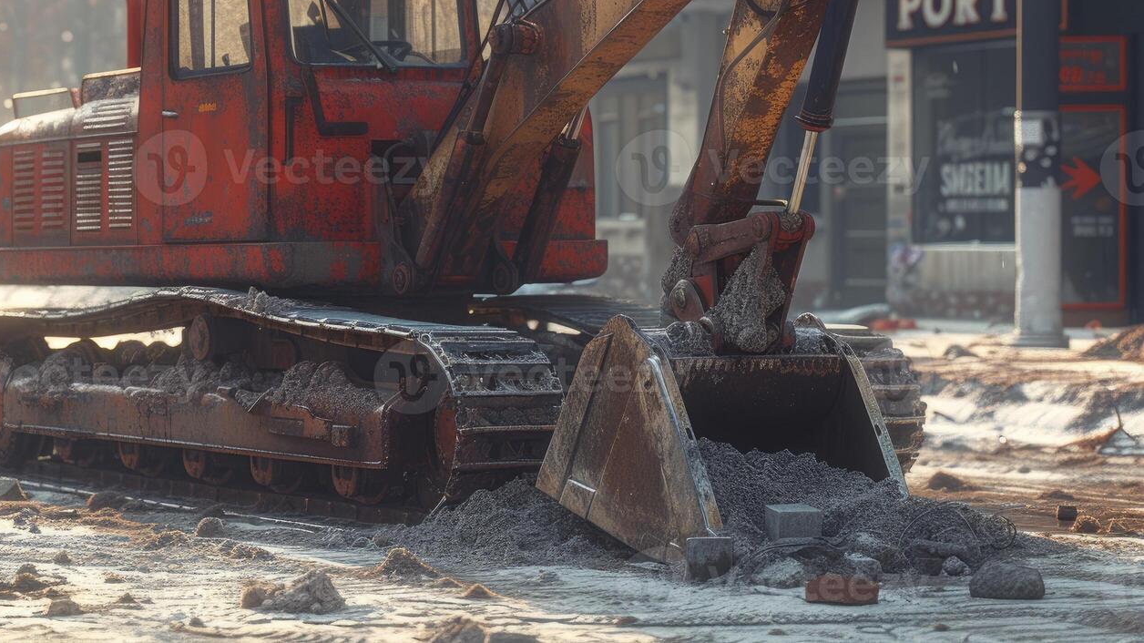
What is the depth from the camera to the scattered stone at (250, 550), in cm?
1806.2
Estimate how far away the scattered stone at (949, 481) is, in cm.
2329.7
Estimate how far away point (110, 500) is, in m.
22.50
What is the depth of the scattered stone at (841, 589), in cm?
1498.4
